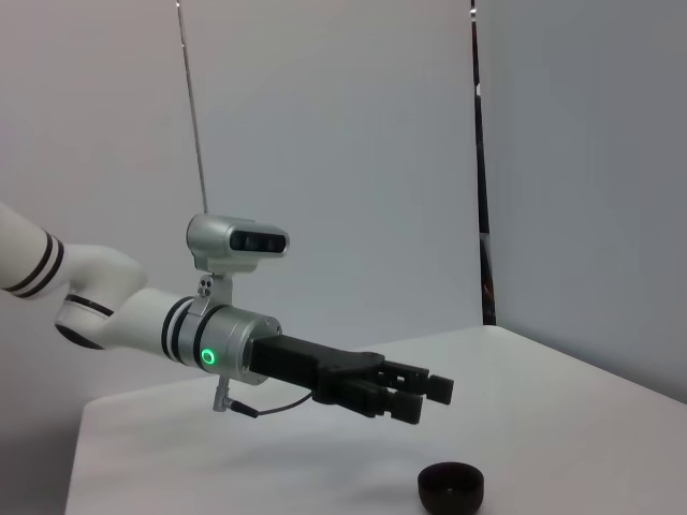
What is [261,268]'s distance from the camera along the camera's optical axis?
34.61 inches

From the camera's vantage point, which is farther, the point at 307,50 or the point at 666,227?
the point at 307,50

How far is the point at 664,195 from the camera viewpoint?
68.0 cm

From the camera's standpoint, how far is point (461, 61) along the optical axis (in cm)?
92.6

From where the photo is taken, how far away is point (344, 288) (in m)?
0.93

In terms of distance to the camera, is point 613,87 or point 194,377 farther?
point 194,377

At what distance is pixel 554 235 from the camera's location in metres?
0.86

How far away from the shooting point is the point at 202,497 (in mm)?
563

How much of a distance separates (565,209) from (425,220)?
204mm

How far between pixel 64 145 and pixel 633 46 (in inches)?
25.27

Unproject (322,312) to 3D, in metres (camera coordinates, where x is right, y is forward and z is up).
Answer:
(-0.040, 0.922, -0.077)

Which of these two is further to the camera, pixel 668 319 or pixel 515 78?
pixel 515 78

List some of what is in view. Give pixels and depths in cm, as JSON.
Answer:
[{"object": "teacup", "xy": [451, 486], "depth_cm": 50.9}]

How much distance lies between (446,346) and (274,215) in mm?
307

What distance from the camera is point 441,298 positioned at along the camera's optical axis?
0.99 m

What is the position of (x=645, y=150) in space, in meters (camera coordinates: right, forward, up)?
(0.312, 0.693, 0.114)

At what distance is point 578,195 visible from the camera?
80.3cm

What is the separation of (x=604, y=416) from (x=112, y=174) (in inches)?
24.37
